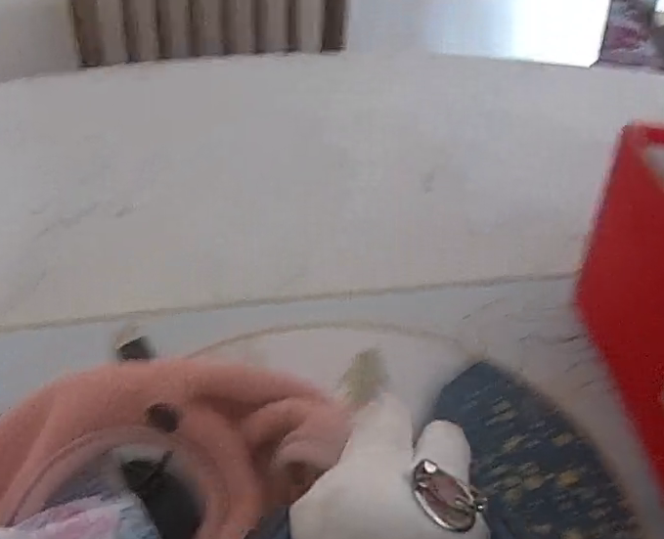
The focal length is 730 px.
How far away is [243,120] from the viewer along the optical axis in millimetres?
507

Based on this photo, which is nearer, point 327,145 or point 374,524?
point 374,524

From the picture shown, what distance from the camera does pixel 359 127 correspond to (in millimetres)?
500

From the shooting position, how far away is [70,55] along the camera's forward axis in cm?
119.6

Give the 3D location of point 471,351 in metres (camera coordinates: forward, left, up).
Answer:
(0.342, -0.066, -0.039)

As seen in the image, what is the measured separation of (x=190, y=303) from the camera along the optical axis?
1.198 feet

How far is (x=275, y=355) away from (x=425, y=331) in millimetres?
74

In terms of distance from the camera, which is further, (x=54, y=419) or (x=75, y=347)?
(x=75, y=347)

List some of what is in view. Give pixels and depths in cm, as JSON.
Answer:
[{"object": "pink hat", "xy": [94, 431], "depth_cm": 22.9}]

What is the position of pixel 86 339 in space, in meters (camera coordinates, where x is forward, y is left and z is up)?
(0.345, 0.121, -0.032)

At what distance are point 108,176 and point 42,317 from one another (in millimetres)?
129

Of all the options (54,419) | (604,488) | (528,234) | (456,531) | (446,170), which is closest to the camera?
(456,531)

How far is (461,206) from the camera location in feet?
1.42

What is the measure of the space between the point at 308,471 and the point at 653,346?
0.15 metres

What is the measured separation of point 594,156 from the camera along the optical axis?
1.597ft

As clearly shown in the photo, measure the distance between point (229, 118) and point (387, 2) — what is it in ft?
2.77

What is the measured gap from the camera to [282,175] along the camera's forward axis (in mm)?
454

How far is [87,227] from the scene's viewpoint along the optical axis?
0.41 meters
